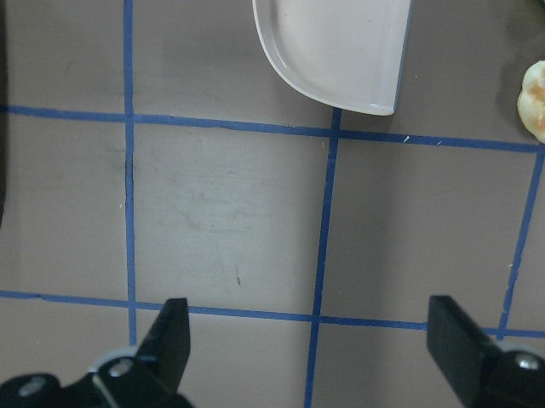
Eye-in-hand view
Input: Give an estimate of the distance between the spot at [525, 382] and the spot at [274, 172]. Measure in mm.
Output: 392mm
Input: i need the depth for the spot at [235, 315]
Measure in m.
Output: 0.511m
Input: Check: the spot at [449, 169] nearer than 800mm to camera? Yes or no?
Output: yes
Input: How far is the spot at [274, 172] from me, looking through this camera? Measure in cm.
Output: 46.7cm
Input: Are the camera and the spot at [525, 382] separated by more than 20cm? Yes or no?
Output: no
